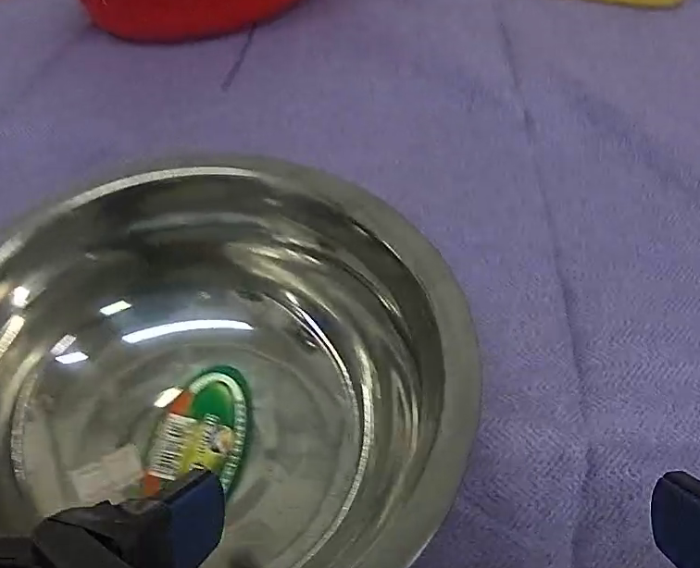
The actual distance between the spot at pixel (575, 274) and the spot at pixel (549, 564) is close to 0.10 m.
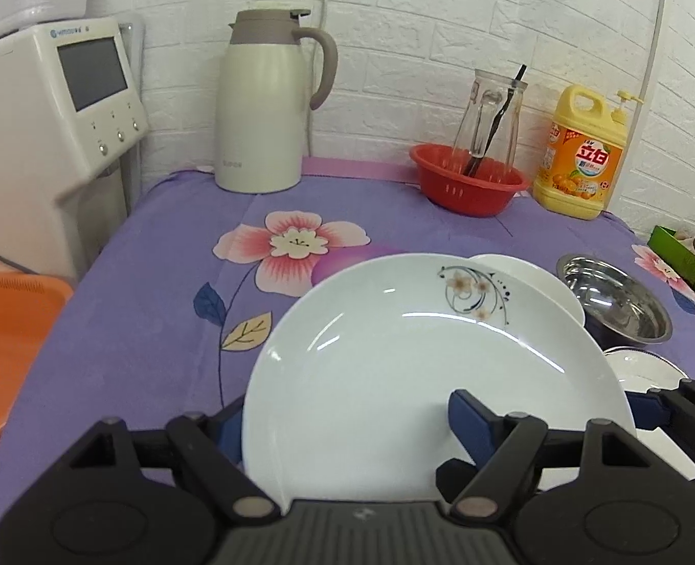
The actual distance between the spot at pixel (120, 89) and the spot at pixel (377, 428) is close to 0.58 m.
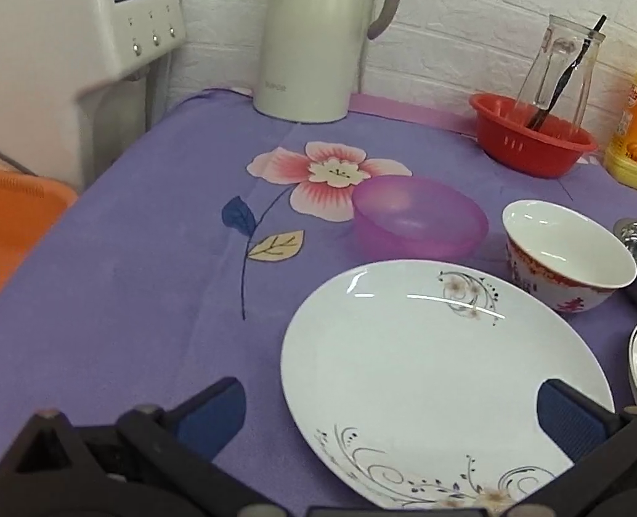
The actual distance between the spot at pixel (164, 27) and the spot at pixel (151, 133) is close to 0.18 m.
